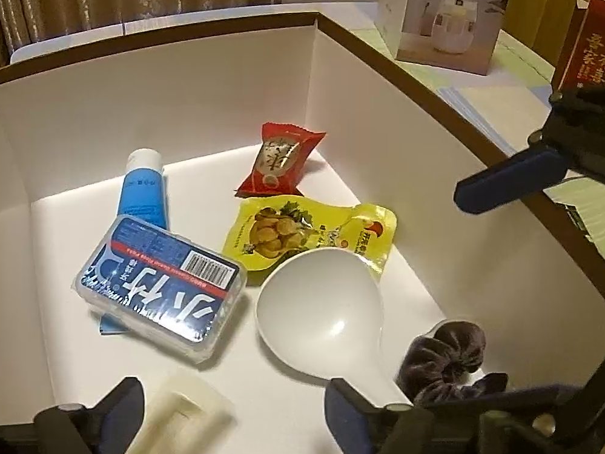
Does nudging the cream hair clip toward the left edge of the picture mean closing in on the dark scrunchie sideways?
No
From the camera's own point of view, is the cream hair clip toward its right or left?
Left
To slide the dark scrunchie until it touches the blue tube, which way, left or right, must the dark scrunchie be pushed as seen in the image?
Left
Taking x as the pixel column, increasing rightward, which object would argmax over x return: the yellow snack pouch or the floss-pick pack?
The yellow snack pouch
If the photo were cut vertically halfway between the blue tube and the yellow snack pouch, would the yellow snack pouch be on the left or right piece?
Right
If y counts upward from the bottom of the image, does min(y of the white ladle, y of the yellow snack pouch) equal the y of the white ladle?
Yes
